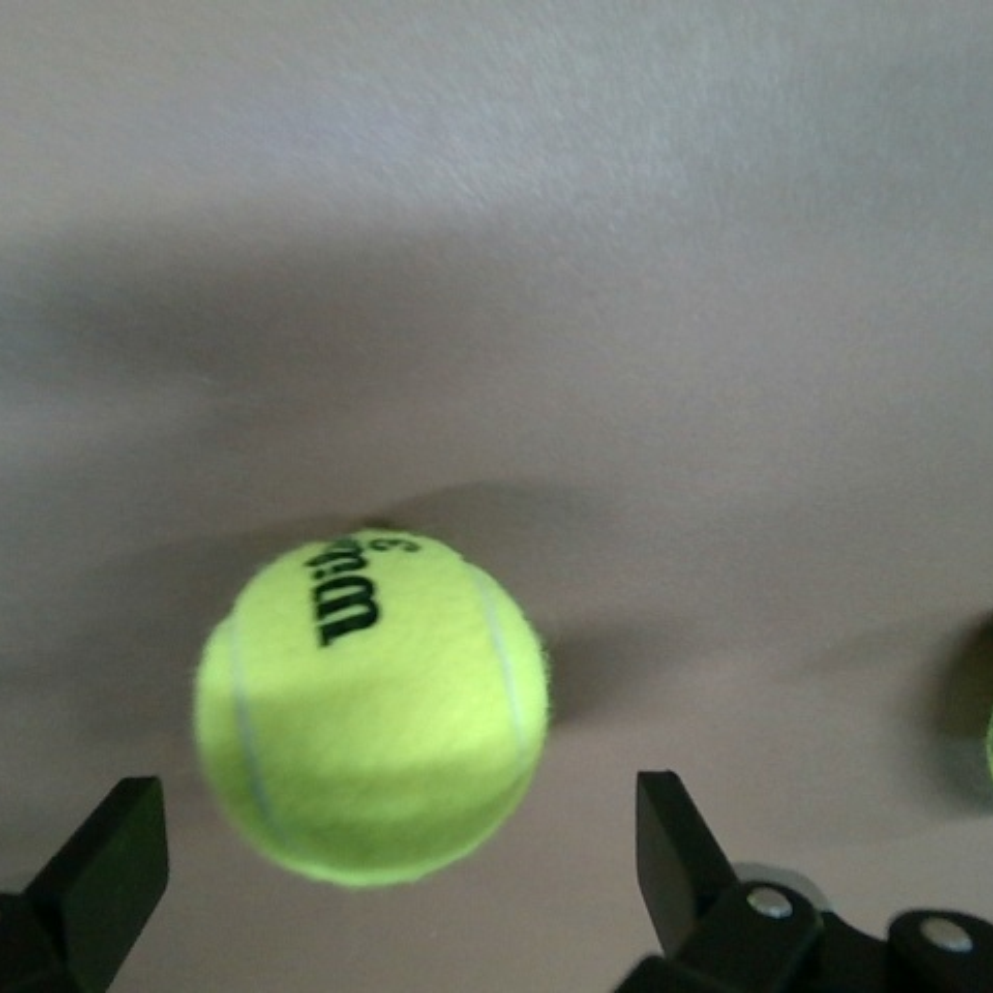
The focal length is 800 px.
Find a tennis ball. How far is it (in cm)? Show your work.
Position in the image: (373, 708)
Edges: (267, 854), (473, 566)
Apparent span = √((473 − 267)² + (854 − 566)²) = 354 px
True span ≈ 6.3 cm
Distance = focal length × true span ÷ apparent span = 800 × 6.3 ÷ 354 = 14.2 cm
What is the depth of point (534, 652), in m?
0.153
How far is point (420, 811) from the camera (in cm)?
13.3
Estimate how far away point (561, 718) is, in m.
0.200
